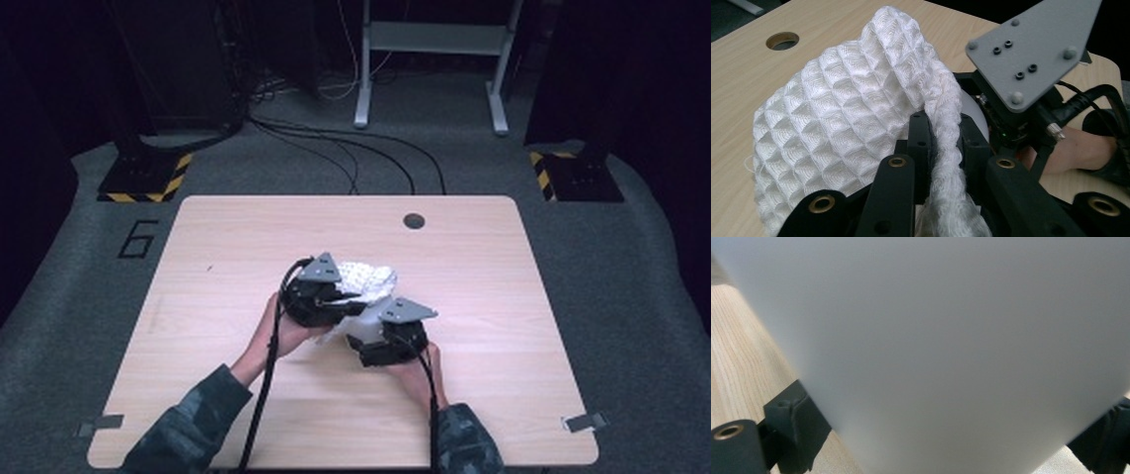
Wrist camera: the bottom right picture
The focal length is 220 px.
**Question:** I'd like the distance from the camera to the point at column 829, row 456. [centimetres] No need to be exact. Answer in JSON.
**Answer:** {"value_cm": 11}

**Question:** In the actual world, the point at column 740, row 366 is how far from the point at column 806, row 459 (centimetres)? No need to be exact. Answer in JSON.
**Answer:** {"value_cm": 13}

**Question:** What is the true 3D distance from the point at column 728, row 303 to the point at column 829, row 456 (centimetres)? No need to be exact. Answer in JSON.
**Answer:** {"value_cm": 21}

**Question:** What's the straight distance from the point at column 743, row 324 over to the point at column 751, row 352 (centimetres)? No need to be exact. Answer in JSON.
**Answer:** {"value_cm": 4}

